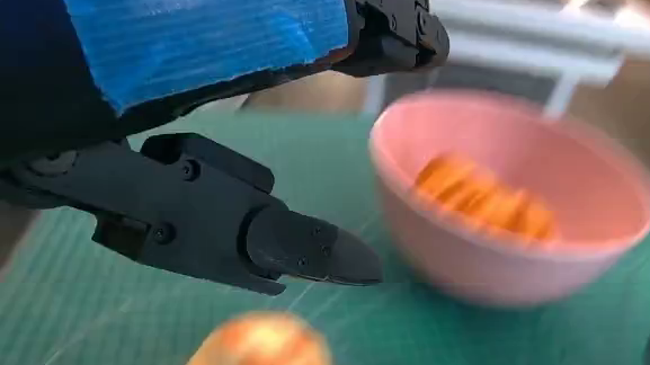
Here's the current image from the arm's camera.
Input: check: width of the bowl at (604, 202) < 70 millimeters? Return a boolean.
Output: false
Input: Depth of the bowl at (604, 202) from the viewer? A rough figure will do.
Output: 0.33 meters
